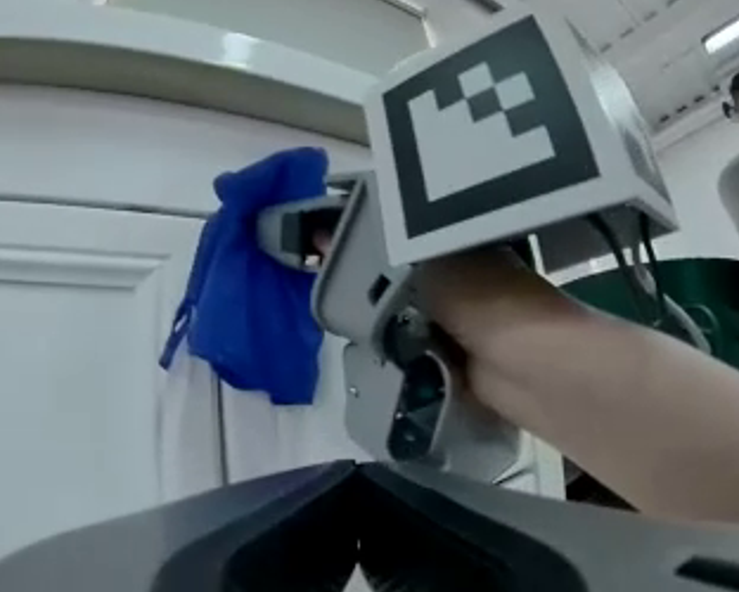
Please compute the straight-line distance between pixel (313, 140) and pixel (503, 169). Give it in m. Return JSON.
Answer: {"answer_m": 0.233}
Less than 0.19 m between the lens and pixel (313, 140)? Return JSON.
Answer: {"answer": false}
Q: distance between pixel (574, 95) and pixel (171, 36), in m? Return JSON.
Answer: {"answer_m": 0.266}
Checking: how far is pixel (254, 105) from pixel (148, 339), in m? Return JSON.
Answer: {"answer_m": 0.181}
I want to know how far pixel (425, 112) is from the camera. Give it in m. Return JSON.
Answer: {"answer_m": 0.105}
